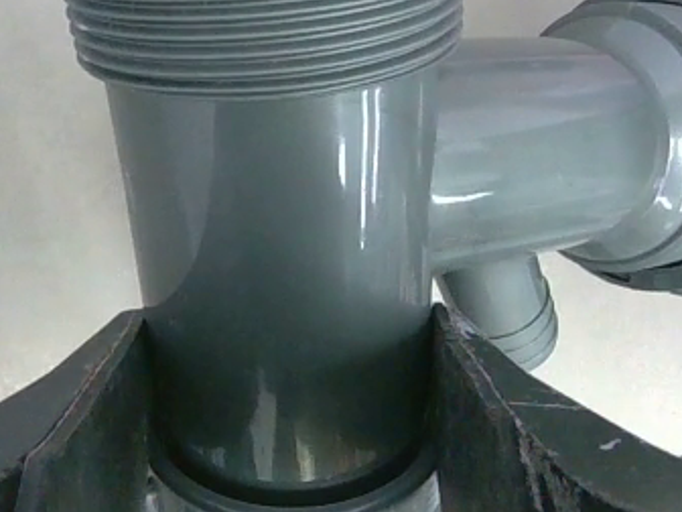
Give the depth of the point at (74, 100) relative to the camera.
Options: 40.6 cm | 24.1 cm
24.1 cm
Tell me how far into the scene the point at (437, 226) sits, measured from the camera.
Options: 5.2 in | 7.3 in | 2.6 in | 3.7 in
5.2 in
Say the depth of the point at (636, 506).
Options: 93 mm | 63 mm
63 mm
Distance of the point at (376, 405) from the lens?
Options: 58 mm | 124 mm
124 mm
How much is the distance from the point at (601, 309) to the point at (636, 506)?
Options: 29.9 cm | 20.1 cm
29.9 cm
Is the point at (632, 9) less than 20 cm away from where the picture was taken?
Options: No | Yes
Yes
